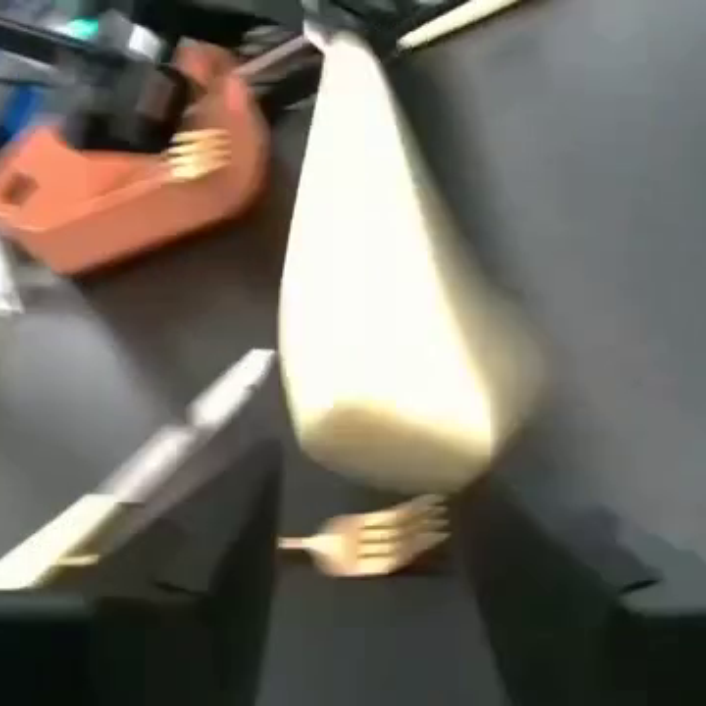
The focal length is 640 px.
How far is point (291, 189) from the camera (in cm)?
44.5
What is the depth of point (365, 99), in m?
0.148
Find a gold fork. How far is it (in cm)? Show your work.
Pixel: (365, 546)
Opposite edges: (312, 557), (445, 525)
Apparent span = √((445 - 312)² + (557 - 525)²) = 137 px
Physical span ≈ 5.3 cm
Distance from the camera = focal length · physical span / apparent span = 640 · 5.3 / 137 = 24.8 cm
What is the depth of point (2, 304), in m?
0.519
